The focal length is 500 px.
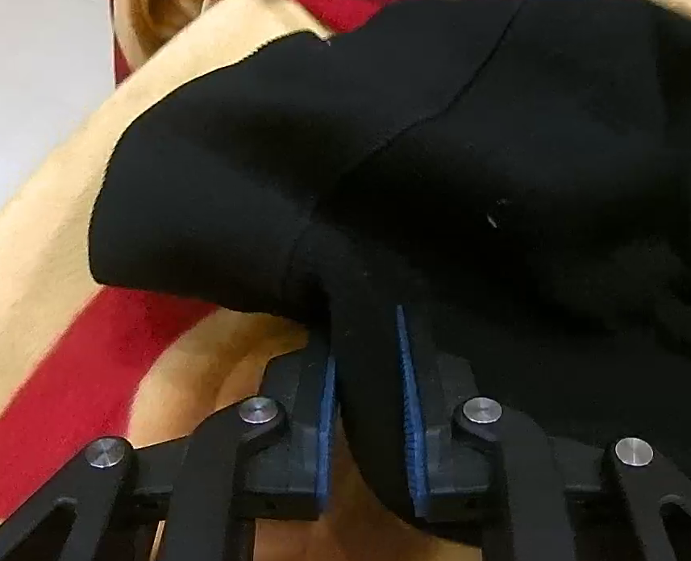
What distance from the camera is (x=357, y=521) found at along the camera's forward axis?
0.139m

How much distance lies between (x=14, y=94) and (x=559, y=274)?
88.7 cm

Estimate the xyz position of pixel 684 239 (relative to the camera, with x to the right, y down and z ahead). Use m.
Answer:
(0.138, -0.011, 0.169)

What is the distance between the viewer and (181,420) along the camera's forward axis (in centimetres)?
13.6

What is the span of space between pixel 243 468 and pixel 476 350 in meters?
0.096

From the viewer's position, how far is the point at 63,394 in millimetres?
127

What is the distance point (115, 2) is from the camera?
31.6 centimetres

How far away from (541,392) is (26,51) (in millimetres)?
965

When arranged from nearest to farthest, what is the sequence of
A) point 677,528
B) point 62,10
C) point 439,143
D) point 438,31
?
point 677,528 → point 439,143 → point 438,31 → point 62,10

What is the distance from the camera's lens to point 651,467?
0.217ft

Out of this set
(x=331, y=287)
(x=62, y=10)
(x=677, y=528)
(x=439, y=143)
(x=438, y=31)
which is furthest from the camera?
(x=62, y=10)

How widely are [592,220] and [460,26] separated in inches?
3.16

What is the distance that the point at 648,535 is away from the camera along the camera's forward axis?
5.4 cm

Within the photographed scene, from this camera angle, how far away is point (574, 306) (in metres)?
0.157

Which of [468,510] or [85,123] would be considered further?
[85,123]

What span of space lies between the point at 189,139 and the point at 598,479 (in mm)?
126

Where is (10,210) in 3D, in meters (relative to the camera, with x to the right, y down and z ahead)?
(-0.113, -0.019, 0.139)

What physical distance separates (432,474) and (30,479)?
0.382 feet

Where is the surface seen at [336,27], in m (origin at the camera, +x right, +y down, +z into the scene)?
(-0.005, -0.112, 0.201)

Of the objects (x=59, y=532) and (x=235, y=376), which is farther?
(x=235, y=376)

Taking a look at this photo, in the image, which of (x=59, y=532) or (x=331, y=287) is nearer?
(x=59, y=532)

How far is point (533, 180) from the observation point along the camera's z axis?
135mm

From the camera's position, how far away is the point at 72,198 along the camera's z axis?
5.72 inches
